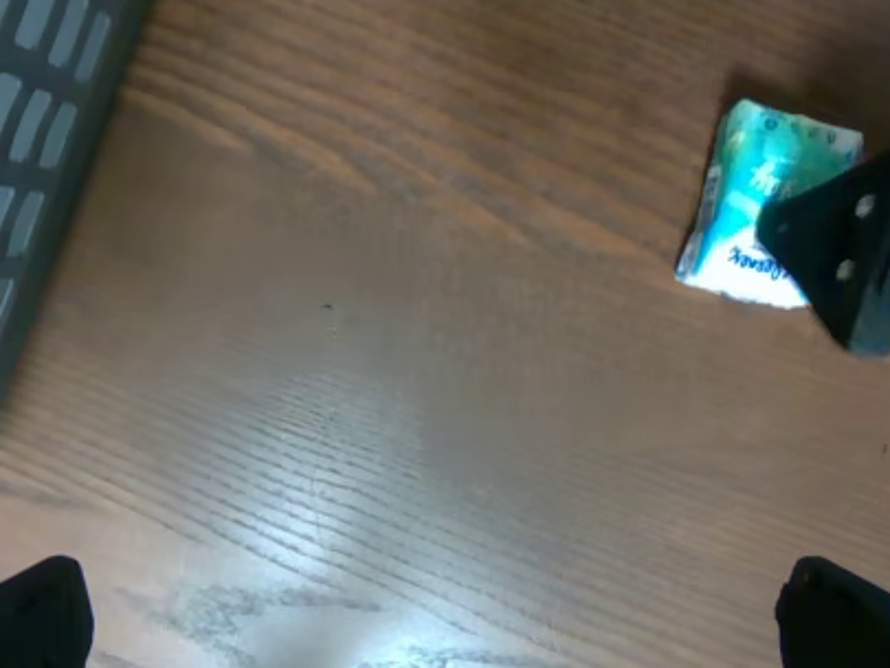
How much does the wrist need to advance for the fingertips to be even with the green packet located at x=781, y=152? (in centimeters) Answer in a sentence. The axial distance from the jaws to the green packet located at x=781, y=152 is 21.7 centimeters.
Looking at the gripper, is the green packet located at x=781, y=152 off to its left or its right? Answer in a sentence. To grasp the green packet located at x=781, y=152, the jaws have to slide right.
